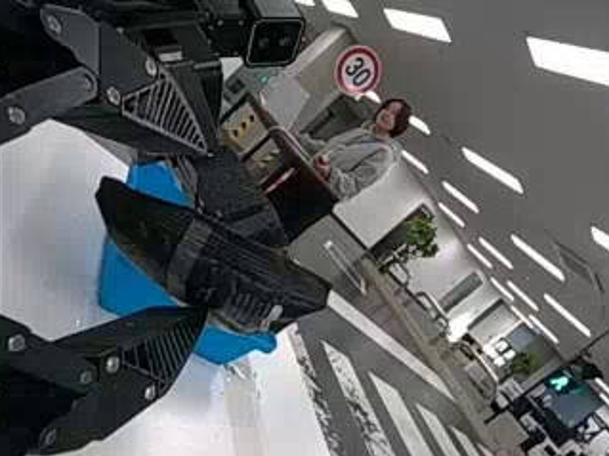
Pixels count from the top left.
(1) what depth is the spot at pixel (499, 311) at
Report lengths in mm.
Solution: ~7778 mm
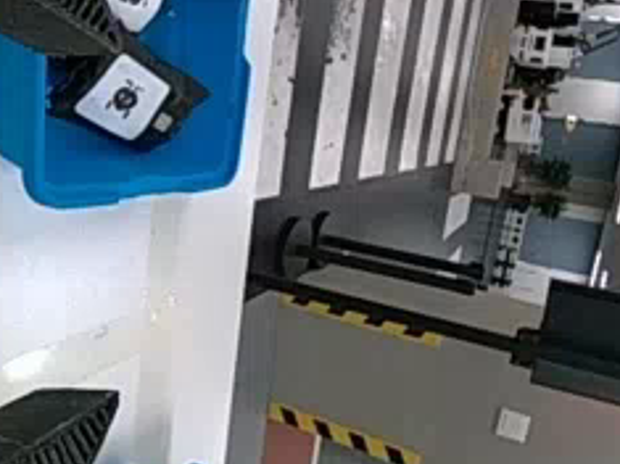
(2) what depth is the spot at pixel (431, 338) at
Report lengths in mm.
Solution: ~2557 mm
